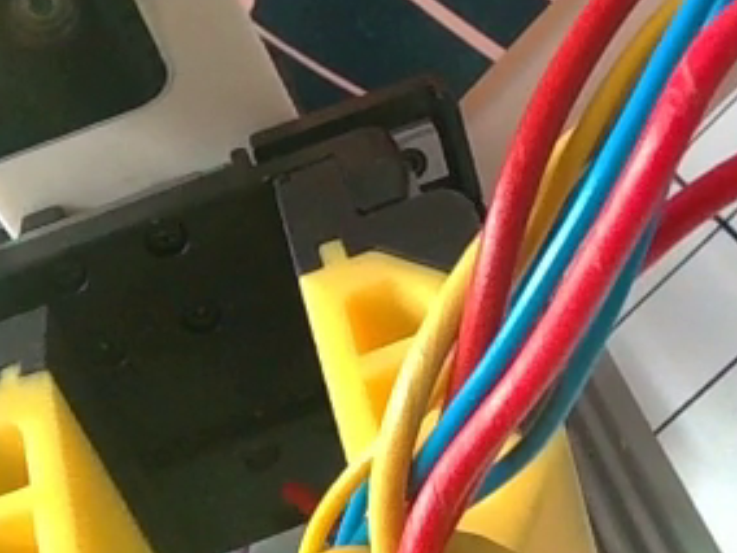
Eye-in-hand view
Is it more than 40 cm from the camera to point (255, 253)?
No.
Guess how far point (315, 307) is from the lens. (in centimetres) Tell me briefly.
Along the camera's viewing axis, point (315, 307) is 13.8 cm out.
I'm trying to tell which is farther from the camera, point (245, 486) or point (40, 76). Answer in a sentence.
Between point (245, 486) and point (40, 76), the object deeper in the scene is point (245, 486).
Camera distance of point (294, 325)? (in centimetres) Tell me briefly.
Judging by eye, point (294, 325) is 16.9 cm from the camera.
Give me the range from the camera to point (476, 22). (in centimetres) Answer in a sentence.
From where the picture was taken, point (476, 22) is about 71.0 cm away.
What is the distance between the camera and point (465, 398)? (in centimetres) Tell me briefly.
The photo places point (465, 398) at a depth of 8.2 cm.
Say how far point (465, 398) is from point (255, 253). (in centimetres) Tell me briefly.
The distance separating point (465, 398) and point (255, 253) is roughly 8.5 cm.
